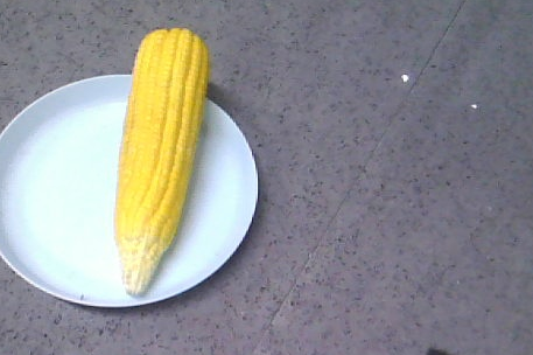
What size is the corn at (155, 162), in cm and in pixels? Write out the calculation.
Physical size ≈ 18.0 cm
Edges: (134, 293), (178, 29)
Apparent size = √((178 - 134)² + (293 - 29)²) = 268 px
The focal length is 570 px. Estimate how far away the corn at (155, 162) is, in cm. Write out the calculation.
Depth = focal length × physical size / apparent size = 570 × 18.0 / 268 = 38.3 cm
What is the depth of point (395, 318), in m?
0.383
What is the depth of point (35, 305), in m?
0.371
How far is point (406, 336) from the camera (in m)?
0.378
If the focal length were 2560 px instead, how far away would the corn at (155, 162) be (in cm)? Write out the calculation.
Depth = focal length × physical size / apparent size = 2560 × 18.0 / 268 = 171.9 cm
